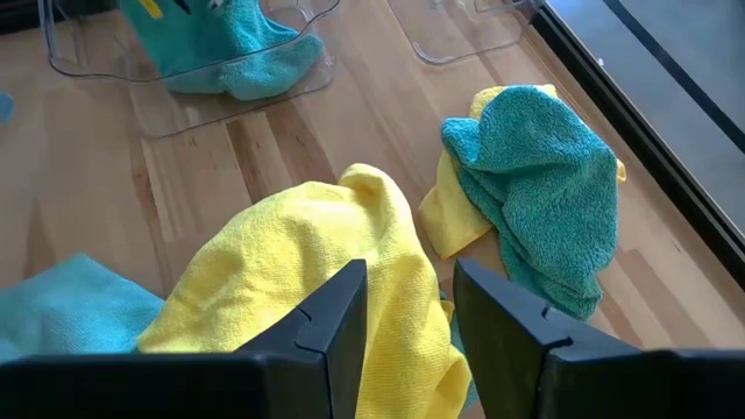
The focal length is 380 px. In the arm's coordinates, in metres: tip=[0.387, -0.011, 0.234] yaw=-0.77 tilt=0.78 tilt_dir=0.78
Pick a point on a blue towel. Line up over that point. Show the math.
Blue towel: pixel (76, 310)
Spot straight below the gripper: (392, 335)
Gap right in the picture ~ -0.242 m
Gap up in the picture ~ 0.019 m
Picture right, in the arm's axes = (cos(yaw), sin(yaw)) = (cos(-0.77), sin(-0.77)) = (0.718, -0.696)
Picture up, in the arm's axes = (-sin(yaw), cos(yaw)) = (0.696, 0.718)
Move = gap right * picture right + gap up * picture up = -0.242 * (0.718, -0.696) + 0.019 * (0.696, 0.718) = (-0.161, 0.182) m
New position = tip + move = (0.387, -0.011) + (-0.161, 0.182) = (0.226, 0.171) m
Distance to move = sqrt((-0.161)**2 + 0.182**2) = 0.243 m
Already lined up (within 0.02 m)? 0.243 >= 0.02, so no
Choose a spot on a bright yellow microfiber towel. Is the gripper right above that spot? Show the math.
Bright yellow microfiber towel: pixel (321, 225)
Spot straight below the gripper: (392, 335)
Gap right in the picture ~ -0.055 m
Gap up in the picture ~ 0.085 m
Picture right, in the arm's axes = (cos(yaw), sin(yaw)) = (cos(-0.77), sin(-0.77)) = (0.718, -0.696)
Picture up, in the arm's axes = (-sin(yaw), cos(yaw)) = (0.696, 0.718)
Move = gap right * picture right + gap up * picture up = -0.055 * (0.718, -0.696) + 0.085 * (0.696, 0.718) = (0.020, 0.099) m
New position = tip + move = (0.387, -0.011) + (0.020, 0.099) = (0.407, 0.088) m
Distance to move = sqrt(0.020**2 + 0.099**2) = 0.101 m
Lined up (within 0.02 m)? 0.101 >= 0.02, so no
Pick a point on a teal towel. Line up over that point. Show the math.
Teal towel: pixel (537, 175)
Spot straight below the gripper: (392, 335)
Gap right in the picture ~ 0.129 m
Gap up in the picture ~ 0.136 m
Picture right, in the arm's axes = (cos(yaw), sin(yaw)) = (cos(-0.77), sin(-0.77)) = (0.718, -0.696)
Picture up, in the arm's axes = (-sin(yaw), cos(yaw)) = (0.696, 0.718)
Move = gap right * picture right + gap up * picture up = 0.129 * (0.718, -0.696) + 0.136 * (0.696, 0.718) = (0.187, 0.008) m
New position = tip + move = (0.387, -0.011) + (0.187, 0.008) = (0.574, -0.003) m
Distance to move = sqrt(0.187**2 + 0.008**2) = 0.187 m
Already lined up (within 0.02 m)? 0.187 >= 0.02, so no
